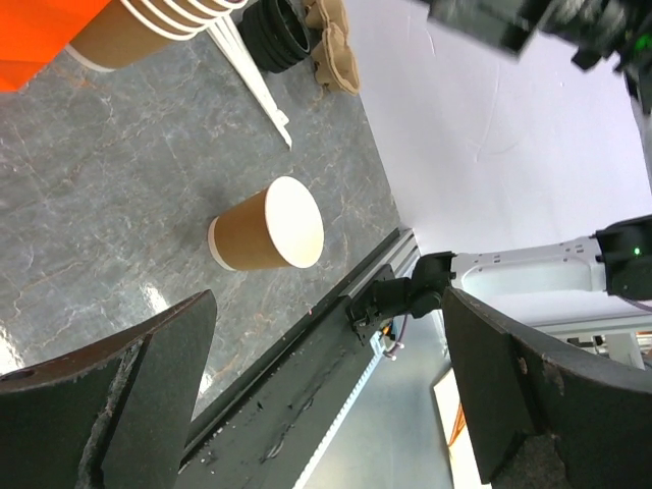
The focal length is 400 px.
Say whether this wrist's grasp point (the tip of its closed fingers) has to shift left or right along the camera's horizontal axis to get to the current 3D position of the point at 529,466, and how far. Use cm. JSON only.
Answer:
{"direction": "right", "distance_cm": 4.4}

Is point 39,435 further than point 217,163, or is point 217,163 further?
point 217,163

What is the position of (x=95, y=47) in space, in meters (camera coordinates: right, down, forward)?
(-0.185, -0.156, 0.309)

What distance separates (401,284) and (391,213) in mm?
264

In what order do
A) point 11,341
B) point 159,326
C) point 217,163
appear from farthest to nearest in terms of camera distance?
point 217,163
point 11,341
point 159,326

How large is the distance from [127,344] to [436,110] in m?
0.848

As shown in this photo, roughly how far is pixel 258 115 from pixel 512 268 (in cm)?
40.2

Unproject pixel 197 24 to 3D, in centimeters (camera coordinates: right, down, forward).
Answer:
(-10.0, -16.4, 29.3)

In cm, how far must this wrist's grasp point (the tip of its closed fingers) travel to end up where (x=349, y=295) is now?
47.9

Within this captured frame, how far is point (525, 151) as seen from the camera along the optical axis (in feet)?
2.607

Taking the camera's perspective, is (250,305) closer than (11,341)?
No

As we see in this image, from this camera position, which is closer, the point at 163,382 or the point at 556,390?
the point at 556,390

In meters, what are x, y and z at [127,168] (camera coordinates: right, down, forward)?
(-0.177, -0.067, 0.344)

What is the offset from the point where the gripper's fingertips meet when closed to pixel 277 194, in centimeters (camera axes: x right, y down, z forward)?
(-4.8, -6.6, 21.8)

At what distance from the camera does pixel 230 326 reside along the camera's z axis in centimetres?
40.6

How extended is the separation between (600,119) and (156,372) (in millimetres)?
865

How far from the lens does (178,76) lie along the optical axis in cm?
41.8

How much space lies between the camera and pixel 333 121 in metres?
0.716

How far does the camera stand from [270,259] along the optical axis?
36.6cm

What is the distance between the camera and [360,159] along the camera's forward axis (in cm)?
78.3

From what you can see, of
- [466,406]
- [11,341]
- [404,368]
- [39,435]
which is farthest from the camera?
[404,368]

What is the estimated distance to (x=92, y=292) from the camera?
29.7cm

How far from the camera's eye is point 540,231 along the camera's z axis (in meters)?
0.840

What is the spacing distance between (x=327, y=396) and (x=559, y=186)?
622mm

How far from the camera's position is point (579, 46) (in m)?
0.389

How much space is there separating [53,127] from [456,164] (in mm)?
739

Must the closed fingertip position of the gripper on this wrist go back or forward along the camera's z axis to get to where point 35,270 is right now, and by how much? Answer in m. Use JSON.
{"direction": "forward", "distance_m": 0.118}
